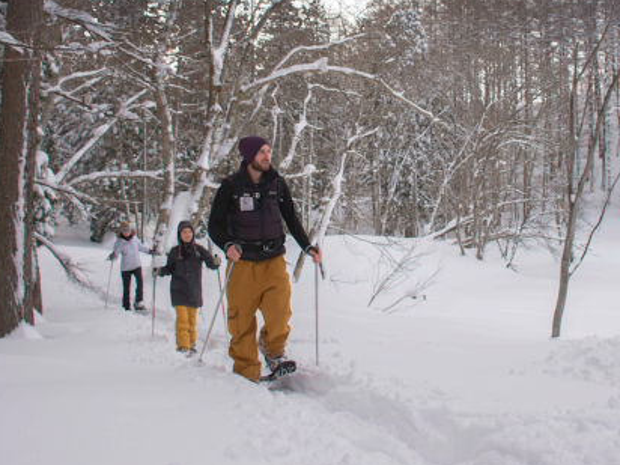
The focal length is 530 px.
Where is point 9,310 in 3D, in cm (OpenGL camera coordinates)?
(-374, -97, -656)

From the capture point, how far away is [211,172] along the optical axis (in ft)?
33.6

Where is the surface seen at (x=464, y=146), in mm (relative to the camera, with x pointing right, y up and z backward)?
(5709, 3203, -19772)

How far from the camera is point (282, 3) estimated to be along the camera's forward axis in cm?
861

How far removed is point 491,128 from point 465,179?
7.92 ft

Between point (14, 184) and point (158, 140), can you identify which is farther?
point (158, 140)

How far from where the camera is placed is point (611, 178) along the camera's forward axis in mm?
38812

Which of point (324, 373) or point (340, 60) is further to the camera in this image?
point (340, 60)

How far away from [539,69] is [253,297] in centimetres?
1989

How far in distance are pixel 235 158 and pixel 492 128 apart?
905 centimetres

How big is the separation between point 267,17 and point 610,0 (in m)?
5.61

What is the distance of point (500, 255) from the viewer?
76.3ft

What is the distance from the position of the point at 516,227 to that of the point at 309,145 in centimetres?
906

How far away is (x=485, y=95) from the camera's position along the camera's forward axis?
2084 cm

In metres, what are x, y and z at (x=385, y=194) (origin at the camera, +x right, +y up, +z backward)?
(3.87, 1.95, -27.27)

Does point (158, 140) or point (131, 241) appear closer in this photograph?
point (131, 241)

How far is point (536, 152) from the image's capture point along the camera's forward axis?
22662 millimetres

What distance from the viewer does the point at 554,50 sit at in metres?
17.6

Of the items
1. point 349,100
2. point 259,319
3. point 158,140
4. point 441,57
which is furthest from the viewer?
point 158,140

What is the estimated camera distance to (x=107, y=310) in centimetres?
1078

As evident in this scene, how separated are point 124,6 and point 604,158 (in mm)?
37315

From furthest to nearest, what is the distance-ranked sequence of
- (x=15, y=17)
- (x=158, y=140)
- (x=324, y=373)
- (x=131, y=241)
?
(x=158, y=140) > (x=131, y=241) > (x=15, y=17) > (x=324, y=373)

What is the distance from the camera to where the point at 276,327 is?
4.69 metres
